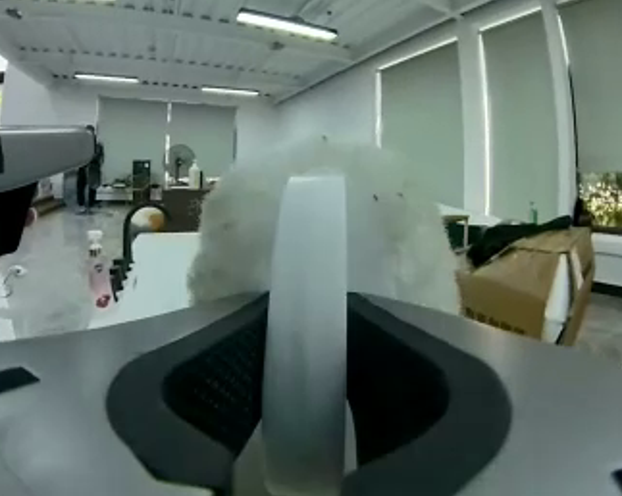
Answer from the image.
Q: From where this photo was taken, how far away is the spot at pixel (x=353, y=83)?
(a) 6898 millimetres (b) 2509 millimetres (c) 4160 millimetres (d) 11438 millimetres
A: c
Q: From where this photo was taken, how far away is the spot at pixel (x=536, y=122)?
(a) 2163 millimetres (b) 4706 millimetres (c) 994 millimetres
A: a
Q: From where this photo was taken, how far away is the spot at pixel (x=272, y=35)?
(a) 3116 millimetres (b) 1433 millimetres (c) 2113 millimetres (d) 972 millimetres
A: a
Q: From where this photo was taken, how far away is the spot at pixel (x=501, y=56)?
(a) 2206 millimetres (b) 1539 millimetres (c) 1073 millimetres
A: a
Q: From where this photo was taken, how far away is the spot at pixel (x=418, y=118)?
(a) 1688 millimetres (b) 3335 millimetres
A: b
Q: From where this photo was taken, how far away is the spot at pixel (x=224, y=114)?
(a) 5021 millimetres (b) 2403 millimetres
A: a
